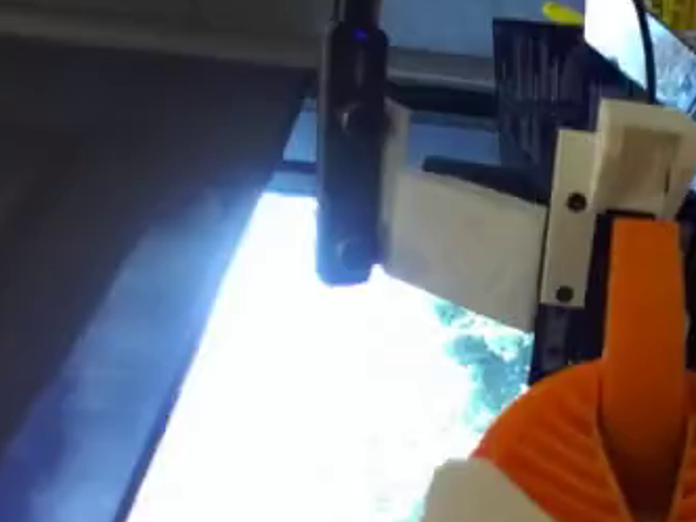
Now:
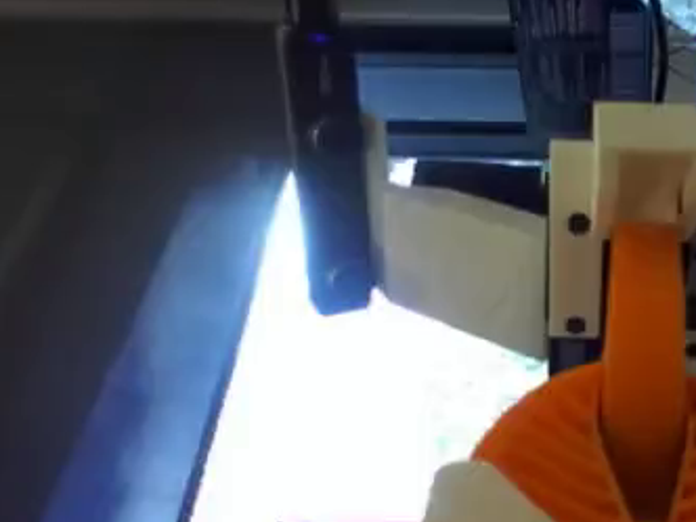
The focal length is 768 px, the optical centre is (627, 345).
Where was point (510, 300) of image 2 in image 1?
[504, 275]
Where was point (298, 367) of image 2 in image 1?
[245, 401]
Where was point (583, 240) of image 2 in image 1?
[580, 216]
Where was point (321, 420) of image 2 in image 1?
[264, 456]
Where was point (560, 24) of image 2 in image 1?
[542, 90]
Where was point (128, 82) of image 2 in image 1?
[103, 106]
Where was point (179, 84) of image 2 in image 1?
[154, 113]
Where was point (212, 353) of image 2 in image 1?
[157, 380]
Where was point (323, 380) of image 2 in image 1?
[270, 416]
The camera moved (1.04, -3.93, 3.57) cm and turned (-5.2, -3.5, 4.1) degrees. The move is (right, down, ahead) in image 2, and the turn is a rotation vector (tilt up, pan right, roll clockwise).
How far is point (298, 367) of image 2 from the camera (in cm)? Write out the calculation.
Same point in image 1: (245, 401)
Lens distortion: small
Corrected for the turn = (245, 401) rotated by (5.2, 3.5, -4.1) degrees = (306, 355)
Disparity in y = 355 - 367 = -12 px
Pixels from centre = 355 - 345 = 10 px
Depth = (focal length × move down - pixels from centre × move ahead) / disparity = (768 × (-3.93) - 10 × 3.57) / (-12) = (-3018.24 - 35.7) / (-12) = -3053.94 / (-12) = 254.5 cm
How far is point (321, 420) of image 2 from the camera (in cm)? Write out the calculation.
Same point in image 1: (264, 456)
Lens distortion: small
Corrected for the turn = (264, 456) rotated by (5.2, 3.5, -4.1) degrees = (329, 407)
Disparity in y = 407 - 420 = -13 px
Pixels from centre = 407 - 345 = 62 px
Depth = (focal length × move down - pixels from centre × move ahead) / disparity = (768 × (-3.93) - 62 × 3.57) / (-13) = (-3018.24 - 221.34) / (-13) = -3239.58 / (-13) = 249.2 cm
